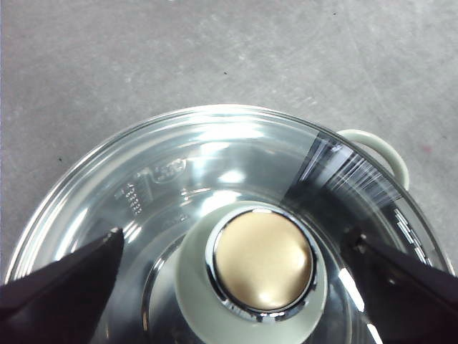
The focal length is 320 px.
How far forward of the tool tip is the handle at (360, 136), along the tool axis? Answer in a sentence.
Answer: The handle at (360, 136) lies ahead of the gripper tips, along the gripper axis, by 14.0 centimeters.
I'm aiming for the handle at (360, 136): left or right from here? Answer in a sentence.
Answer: For alignment with the handle at (360, 136), the direction of travel is right.
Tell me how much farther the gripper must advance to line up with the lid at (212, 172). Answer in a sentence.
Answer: The along-axis distance from the fingertips to the lid at (212, 172) works out to 11.2 centimeters.
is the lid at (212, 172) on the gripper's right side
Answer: no
